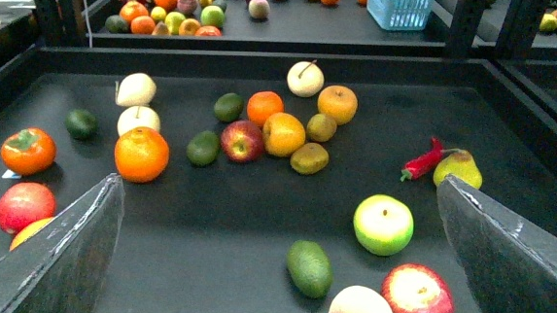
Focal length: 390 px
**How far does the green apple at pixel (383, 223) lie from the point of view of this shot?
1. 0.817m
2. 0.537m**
2

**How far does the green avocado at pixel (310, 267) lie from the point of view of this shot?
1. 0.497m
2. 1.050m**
1

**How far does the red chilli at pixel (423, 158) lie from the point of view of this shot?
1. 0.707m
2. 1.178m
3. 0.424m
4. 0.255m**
1

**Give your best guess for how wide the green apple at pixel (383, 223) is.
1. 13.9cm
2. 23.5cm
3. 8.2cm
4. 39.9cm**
3

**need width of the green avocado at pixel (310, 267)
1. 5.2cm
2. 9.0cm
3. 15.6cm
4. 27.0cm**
1

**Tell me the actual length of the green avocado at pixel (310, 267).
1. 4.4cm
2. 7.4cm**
2

